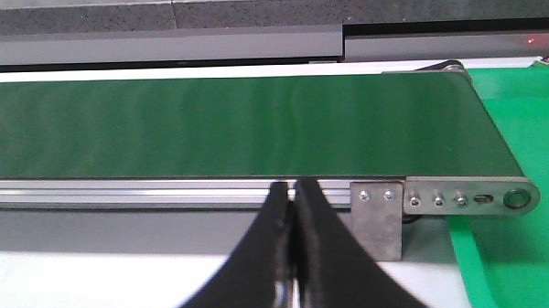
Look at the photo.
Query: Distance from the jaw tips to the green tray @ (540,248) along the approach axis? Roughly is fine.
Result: 16 cm forward.
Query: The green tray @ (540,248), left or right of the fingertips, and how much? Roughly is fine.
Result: Probably 17 cm to the right.
